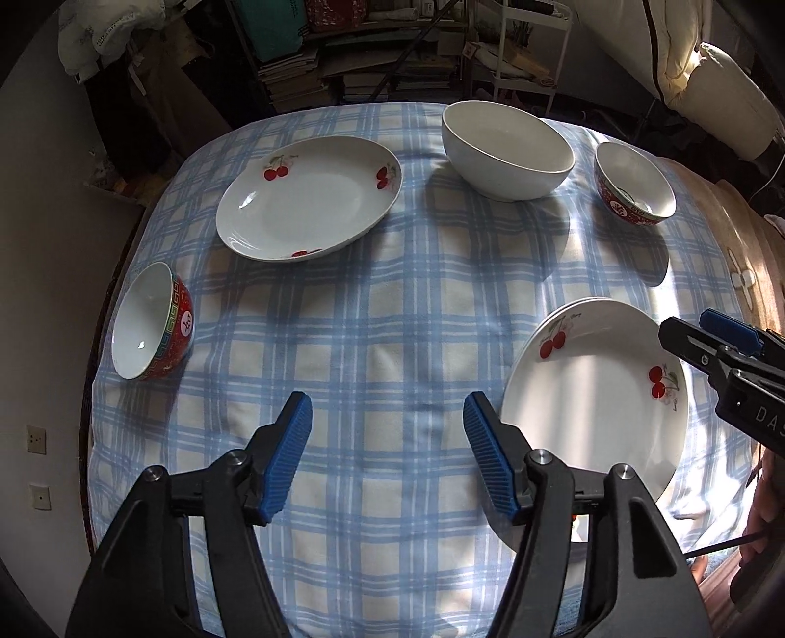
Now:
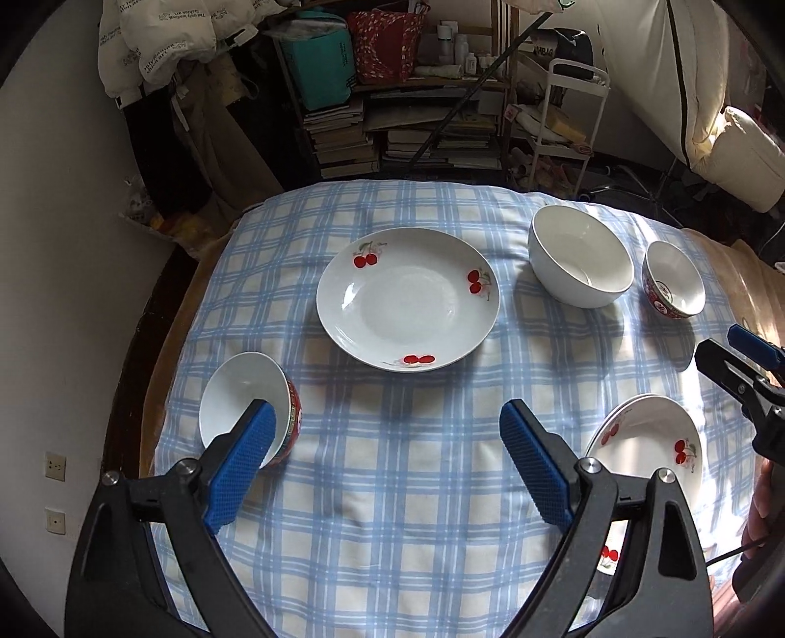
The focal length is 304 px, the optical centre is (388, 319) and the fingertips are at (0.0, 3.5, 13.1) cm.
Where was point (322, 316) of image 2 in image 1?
[219, 223]
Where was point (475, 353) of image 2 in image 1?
[373, 245]
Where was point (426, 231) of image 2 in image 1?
[337, 138]
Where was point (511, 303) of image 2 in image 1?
[422, 195]
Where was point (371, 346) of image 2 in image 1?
[263, 245]
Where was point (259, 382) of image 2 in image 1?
[162, 296]
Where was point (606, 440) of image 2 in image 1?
[548, 353]
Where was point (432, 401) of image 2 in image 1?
[322, 299]
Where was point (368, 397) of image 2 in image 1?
[256, 297]
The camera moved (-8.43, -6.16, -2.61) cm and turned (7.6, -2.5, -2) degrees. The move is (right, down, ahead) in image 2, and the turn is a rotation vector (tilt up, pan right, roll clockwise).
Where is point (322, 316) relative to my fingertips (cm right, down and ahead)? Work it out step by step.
In image 1: (219, 223)
Lens distortion: too large to triangulate
Estimated depth ~ 29.2 cm
Right of the camera ~ -6.5 cm
Down from the camera ~ -0.3 cm
From the fingertips = (right, down, depth) - fingertips = (-6.5, -0.3, 29.2) - (0.0, 3.5, 13.1) = (-6.5, -3.8, 16.1) cm
Between the fingers? no
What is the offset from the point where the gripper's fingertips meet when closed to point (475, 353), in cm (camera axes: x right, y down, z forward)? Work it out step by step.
In image 1: (373, 245)
Lens distortion: small
With the camera's turn undone = (373, 245) rotated by (-7.6, 2.5, 2) degrees = (388, 286)
Shift in x = 388 - 475 = -87 px
Pixels from centre = 388 - 388 = 0 px
Depth = (focal length * move right - pixels from centre * move ahead) / shift = (304 * (-8.43) - 0 * (-2.61)) / (-87) = (-2562.72 - 0) / (-87) = -2562.72 / (-87) = 29.5 cm
Right of the camera ~ 8.7 cm
Down from the camera ~ 3.4 cm
From the fingertips = (right, down, depth) - fingertips = (8.7, 3.4, 29.5) - (0.0, 3.5, 13.1) = (8.7, -0.1, 16.4) cm
Between the fingers? no
